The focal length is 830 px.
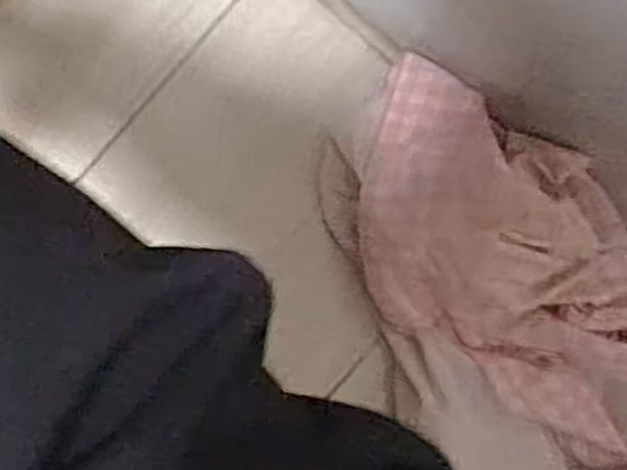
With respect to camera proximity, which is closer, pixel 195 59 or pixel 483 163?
pixel 483 163

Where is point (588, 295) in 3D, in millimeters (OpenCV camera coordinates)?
(221, 51, 716)

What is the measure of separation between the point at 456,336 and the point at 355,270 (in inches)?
4.08

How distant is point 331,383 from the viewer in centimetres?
74.8

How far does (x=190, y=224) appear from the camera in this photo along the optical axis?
74.1cm

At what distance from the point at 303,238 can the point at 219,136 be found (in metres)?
0.12

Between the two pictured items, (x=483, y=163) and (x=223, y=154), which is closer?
(x=483, y=163)

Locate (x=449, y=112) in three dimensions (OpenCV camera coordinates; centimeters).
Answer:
(11.0, -10.0, 72.2)

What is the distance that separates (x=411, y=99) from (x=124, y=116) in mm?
252

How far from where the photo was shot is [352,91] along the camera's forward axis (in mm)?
759

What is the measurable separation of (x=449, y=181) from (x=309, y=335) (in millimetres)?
183

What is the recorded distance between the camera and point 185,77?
2.483 feet

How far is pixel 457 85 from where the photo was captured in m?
0.73

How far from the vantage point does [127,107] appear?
2.438ft

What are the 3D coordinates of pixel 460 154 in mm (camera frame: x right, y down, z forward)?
(115, -63, 697)

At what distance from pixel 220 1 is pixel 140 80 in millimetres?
102

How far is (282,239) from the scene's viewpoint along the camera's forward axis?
747mm

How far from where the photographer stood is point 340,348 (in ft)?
2.46

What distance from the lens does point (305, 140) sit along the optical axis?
2.488ft

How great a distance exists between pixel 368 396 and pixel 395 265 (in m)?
0.13
